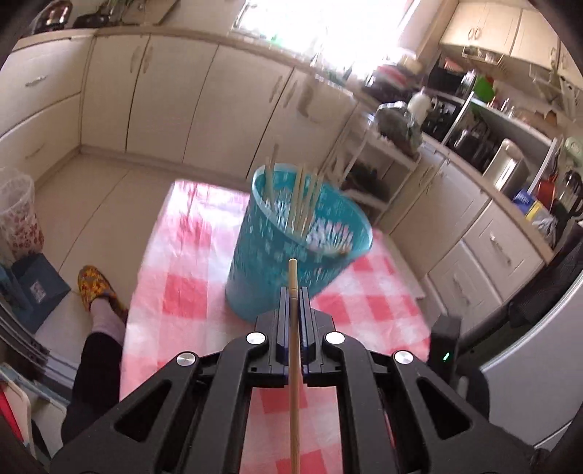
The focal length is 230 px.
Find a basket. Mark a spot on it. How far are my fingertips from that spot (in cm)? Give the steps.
Where the fingertips would meet: at (289, 295), depth ≈ 13.1 cm
Basket: at (258, 274), depth ≈ 20.3 cm
Forward = object depth − fingertip depth = 20.3 − 13.1 = 7.2 cm
Right of the fingertips ≈ -2.9 cm
Down from the fingertips ≈ -0.1 cm
Straight-line distance = √(forward² + right² + down²) = √(7.2² + (-2.9)² + (-0.1)²) = 7.8 cm
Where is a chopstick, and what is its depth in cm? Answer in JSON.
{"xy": [294, 384], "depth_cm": 10.3}
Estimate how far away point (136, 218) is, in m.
0.801
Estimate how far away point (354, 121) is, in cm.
96.1
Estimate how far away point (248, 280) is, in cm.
21.6
